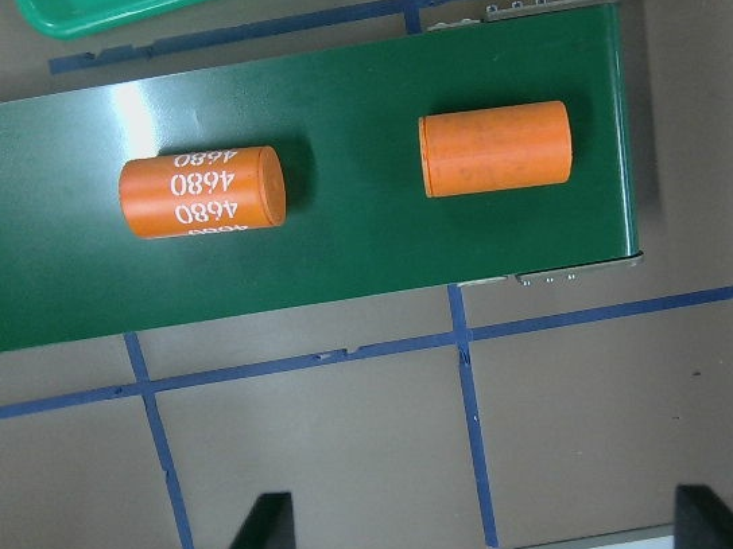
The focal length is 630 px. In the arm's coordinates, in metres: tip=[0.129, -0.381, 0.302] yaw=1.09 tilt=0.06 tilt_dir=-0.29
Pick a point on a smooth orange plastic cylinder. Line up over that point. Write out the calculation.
Smooth orange plastic cylinder: at (504, 148)
Where the gripper would land: (446, 286)
Gap right in the image: about 0.031 m
Gap up in the image: about 0.096 m
Image right, in the arm's axes = (cos(yaw), sin(yaw)) = (cos(1.09), sin(1.09)) = (0.462, 0.887)
Image up, in the arm's axes = (-sin(yaw), cos(yaw)) = (-0.887, 0.462)
Move = gap right * image right + gap up * image up = 0.031 * (0.462, 0.887) + 0.096 * (-0.887, 0.462) = (-0.071, 0.072) m
Target = tip + move = (0.129, -0.381) + (-0.071, 0.072) = (0.058, -0.309) m
Length of the move = sqrt((-0.071)^2 + 0.072^2) = 0.101 m
Lined up before the move (within 0.02 m)? 0.101 >= 0.02, so no
